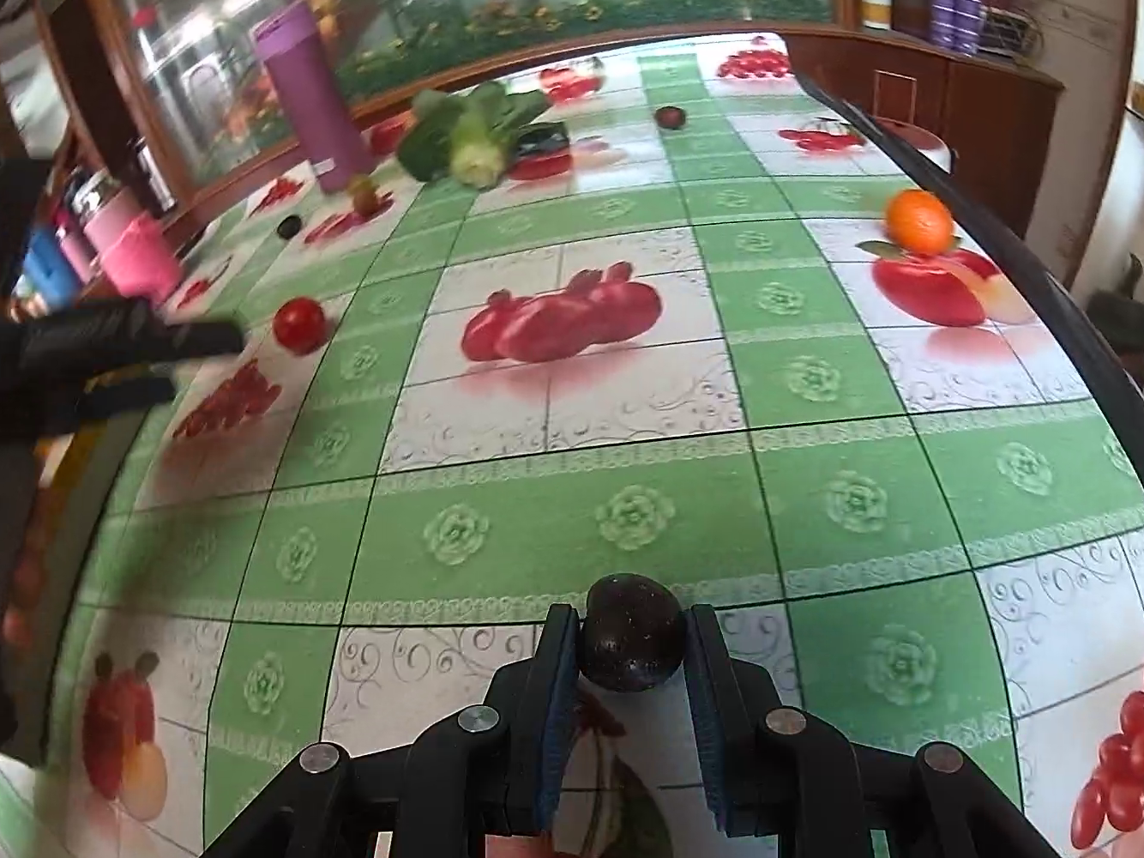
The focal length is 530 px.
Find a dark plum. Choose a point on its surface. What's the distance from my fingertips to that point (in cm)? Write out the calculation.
Where the fingertips would meet: at (628, 628), depth: about 12.9 cm
Dark plum: at (631, 632), depth: about 10.9 cm
Ahead = object depth - fingertip depth = 10.9 - 12.9 = -2.0 cm
Right of the fingertips: about 0.1 cm
Down from the fingertips: about -0.5 cm
Total distance = sqrt(ahead^2 + right^2 + down^2) = sqrt((-2.0)^2 + 0.1^2 + (-0.5)^2) = 2.1 cm
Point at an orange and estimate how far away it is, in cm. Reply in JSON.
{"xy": [918, 222], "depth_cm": 19.8}
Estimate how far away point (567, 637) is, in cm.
10.5
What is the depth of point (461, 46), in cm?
86.8
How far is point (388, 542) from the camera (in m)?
0.164
